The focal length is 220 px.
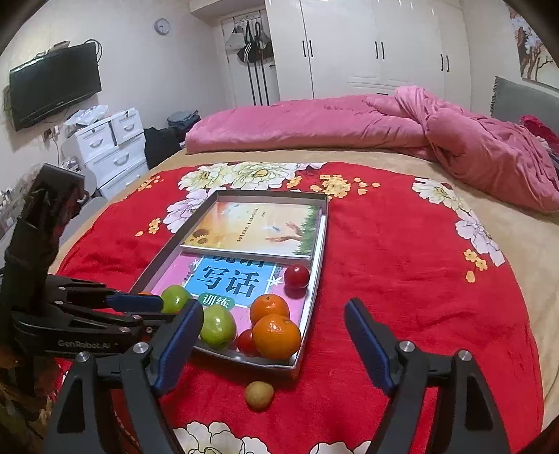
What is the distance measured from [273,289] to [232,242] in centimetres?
10.5

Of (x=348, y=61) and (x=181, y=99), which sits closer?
(x=348, y=61)

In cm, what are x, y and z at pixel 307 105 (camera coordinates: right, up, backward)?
(15.4, 66.2, -107.1)

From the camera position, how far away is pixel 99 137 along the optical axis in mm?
989

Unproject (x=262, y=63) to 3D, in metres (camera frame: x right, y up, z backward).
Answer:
(-0.237, 2.381, -2.592)

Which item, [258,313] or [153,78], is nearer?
[258,313]

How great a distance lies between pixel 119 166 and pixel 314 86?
2151 millimetres

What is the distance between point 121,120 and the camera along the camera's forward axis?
1.113 metres

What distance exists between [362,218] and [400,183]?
0.162 m

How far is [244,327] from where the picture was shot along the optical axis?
22.2cm

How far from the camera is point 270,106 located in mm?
884

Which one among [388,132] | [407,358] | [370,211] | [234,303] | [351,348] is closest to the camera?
[407,358]

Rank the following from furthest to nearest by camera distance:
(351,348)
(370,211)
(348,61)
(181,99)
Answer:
1. (181,99)
2. (348,61)
3. (370,211)
4. (351,348)

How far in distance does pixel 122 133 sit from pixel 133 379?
1669 millimetres

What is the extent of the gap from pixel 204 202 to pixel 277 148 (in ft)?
1.357

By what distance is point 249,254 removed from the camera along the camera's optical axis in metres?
0.300

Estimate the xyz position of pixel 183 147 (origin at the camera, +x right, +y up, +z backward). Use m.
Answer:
(-0.799, 0.681, -1.663)

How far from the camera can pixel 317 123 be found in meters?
0.692

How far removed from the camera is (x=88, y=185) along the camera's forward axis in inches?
36.40

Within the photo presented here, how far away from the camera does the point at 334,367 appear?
0.173m

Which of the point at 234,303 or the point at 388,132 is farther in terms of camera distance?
the point at 388,132

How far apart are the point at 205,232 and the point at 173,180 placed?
303mm

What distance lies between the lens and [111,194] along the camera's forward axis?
112.5 centimetres
